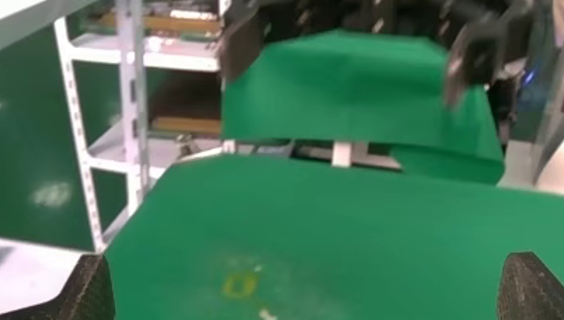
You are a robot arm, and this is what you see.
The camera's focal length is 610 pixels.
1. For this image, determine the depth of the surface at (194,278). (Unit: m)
0.66 m
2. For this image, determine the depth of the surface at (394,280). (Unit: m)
0.68 m
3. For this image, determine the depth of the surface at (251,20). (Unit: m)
0.34 m
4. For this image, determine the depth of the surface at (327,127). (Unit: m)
1.44 m
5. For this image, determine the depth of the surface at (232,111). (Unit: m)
1.44 m
